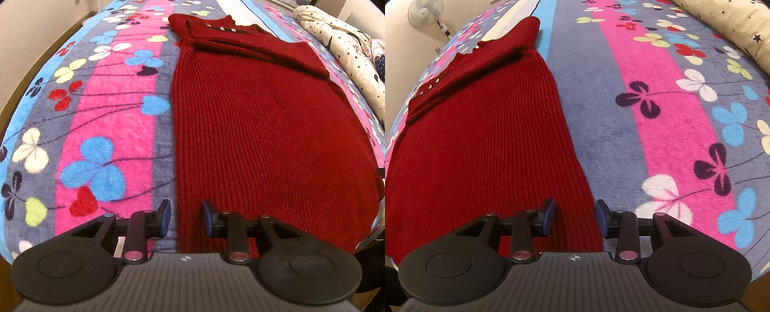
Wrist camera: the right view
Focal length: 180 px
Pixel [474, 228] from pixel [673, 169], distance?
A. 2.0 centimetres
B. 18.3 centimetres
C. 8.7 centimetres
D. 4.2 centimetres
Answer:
B. 18.3 centimetres
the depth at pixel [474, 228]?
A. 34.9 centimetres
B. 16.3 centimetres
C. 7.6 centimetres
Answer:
C. 7.6 centimetres
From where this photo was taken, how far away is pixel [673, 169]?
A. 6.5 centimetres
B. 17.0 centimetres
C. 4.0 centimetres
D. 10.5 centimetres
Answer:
B. 17.0 centimetres
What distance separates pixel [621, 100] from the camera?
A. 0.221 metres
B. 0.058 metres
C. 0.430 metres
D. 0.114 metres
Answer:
A. 0.221 metres
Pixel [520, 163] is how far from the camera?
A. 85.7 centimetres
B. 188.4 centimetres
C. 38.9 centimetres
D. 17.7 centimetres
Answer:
D. 17.7 centimetres
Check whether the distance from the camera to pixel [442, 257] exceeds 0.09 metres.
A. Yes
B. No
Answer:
B. No
